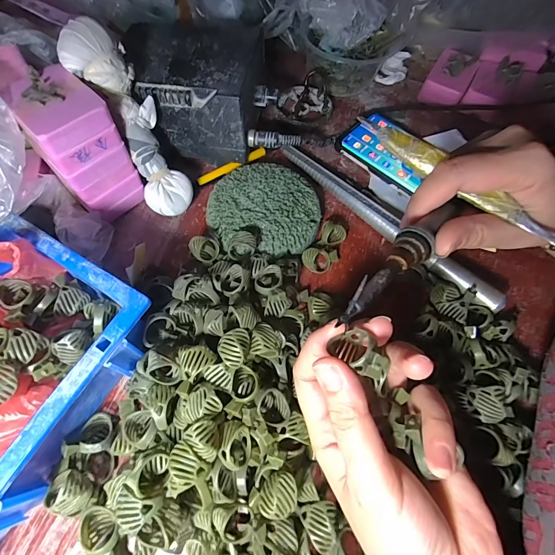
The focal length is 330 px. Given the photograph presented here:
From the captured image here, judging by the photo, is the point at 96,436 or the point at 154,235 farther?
the point at 154,235

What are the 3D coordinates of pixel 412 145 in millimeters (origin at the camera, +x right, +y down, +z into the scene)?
(89, -91, 221)

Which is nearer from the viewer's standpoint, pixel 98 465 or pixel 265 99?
pixel 98 465

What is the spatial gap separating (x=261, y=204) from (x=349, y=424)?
0.193 metres

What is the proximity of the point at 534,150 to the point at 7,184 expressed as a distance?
1.119ft

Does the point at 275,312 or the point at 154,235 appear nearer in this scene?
the point at 275,312

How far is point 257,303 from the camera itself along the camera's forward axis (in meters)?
0.262

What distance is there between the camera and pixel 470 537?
18.0 cm

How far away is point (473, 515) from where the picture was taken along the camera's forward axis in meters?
0.184

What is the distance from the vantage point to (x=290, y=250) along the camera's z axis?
293 mm

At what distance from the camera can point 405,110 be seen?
1.309 ft

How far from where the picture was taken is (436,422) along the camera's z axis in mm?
179

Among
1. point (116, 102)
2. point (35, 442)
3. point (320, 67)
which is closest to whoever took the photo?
point (35, 442)

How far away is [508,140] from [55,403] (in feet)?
0.980

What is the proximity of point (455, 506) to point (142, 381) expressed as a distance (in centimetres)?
18.4

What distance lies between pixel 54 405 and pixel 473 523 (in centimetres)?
21.4

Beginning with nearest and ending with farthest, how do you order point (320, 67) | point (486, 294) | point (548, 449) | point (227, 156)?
point (548, 449) → point (486, 294) → point (227, 156) → point (320, 67)

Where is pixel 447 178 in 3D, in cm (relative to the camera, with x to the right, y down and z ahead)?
(10.1, -6.1, 20.2)

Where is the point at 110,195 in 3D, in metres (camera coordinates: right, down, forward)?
(-0.150, -0.075, 0.278)

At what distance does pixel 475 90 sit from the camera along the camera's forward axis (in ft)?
1.265

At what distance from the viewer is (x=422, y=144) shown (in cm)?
21.8

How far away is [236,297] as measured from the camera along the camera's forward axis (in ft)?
0.807
